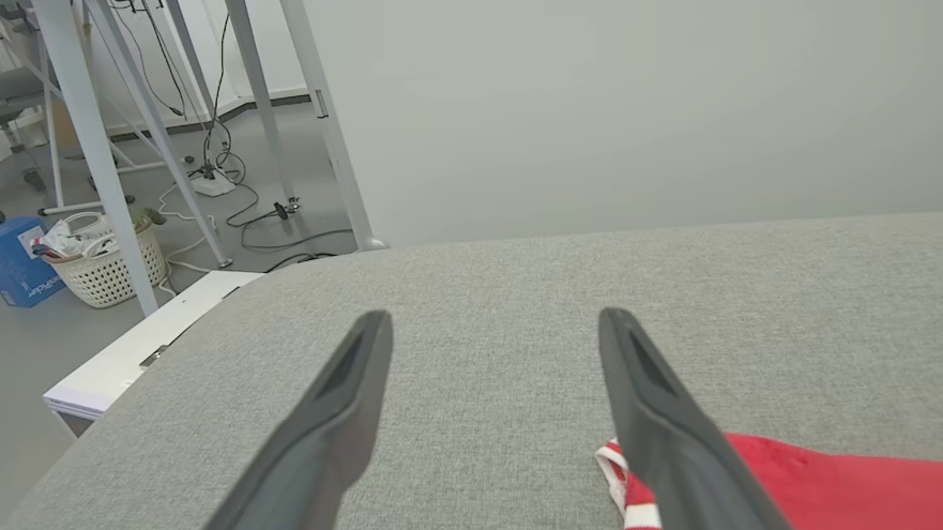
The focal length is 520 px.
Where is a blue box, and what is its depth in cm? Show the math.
Pixel: (26, 279)
Opposite edges: (1, 225), (38, 302)
Apparent size = sqrt((38 - 1)^2 + (302 - 225)^2) = 85 px
Real size: about 21.9 cm
Depth = focal length * real size / apparent size = 520 * 21.9 / 85 = 134.0 cm
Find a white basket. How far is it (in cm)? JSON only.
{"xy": [92, 274], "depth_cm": 124.1}
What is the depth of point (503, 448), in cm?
24.9
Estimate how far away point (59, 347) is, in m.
1.202
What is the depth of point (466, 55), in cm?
58.7
